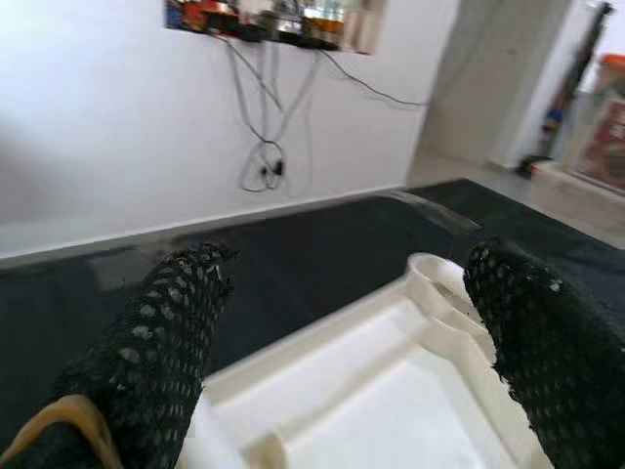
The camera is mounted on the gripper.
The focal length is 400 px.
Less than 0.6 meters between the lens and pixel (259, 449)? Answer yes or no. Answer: Yes.
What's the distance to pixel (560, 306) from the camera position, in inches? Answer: 2.8 inches.
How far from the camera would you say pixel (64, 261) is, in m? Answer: 0.383 meters.
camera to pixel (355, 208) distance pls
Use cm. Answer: 60.0 centimeters.
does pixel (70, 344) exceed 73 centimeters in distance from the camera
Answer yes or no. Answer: No.
